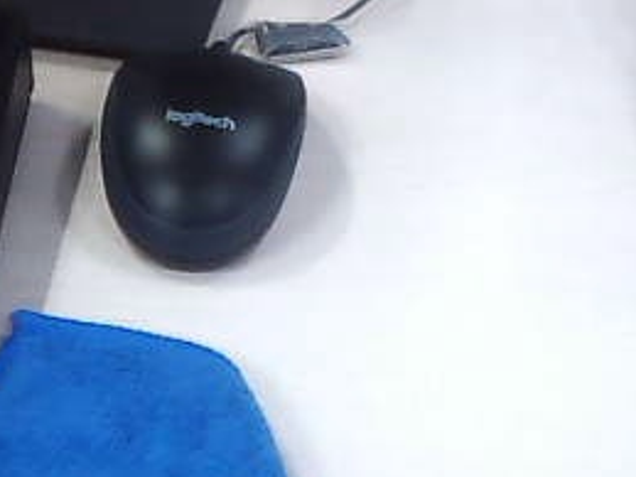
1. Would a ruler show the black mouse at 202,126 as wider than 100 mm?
no
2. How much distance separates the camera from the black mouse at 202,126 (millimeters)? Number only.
318
